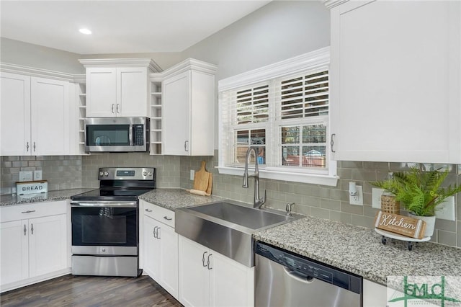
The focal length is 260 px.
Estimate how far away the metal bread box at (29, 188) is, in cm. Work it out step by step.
Endpoints: (15, 188), (48, 186)
Actual size: about 37.5 cm
Size in pixels = sqrt((48 - 15)^2 + (188 - 186)^2) = 33 px
Distance from the camera = focal length * actual size / size in pixels = 260 * 37.5 / 33 = 295.5 cm
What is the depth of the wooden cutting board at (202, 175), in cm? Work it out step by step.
Endpoints: (204, 161), (201, 191)
Actual size: about 34.5 cm
Size in pixels = sqrt((204 - 201)^2 + (191 - 161)^2) = 30 px
Distance from the camera = focal length * actual size / size in pixels = 260 * 34.5 / 30 = 299.0 cm
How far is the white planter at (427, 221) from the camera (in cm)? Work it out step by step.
Endpoints: (409, 215), (435, 215)
Actual size: about 12.4 cm
Size in pixels = 435 - 409 = 26 px
Distance from the camera = focal length * actual size / size in pixels = 260 * 12.4 / 26 = 124.0 cm
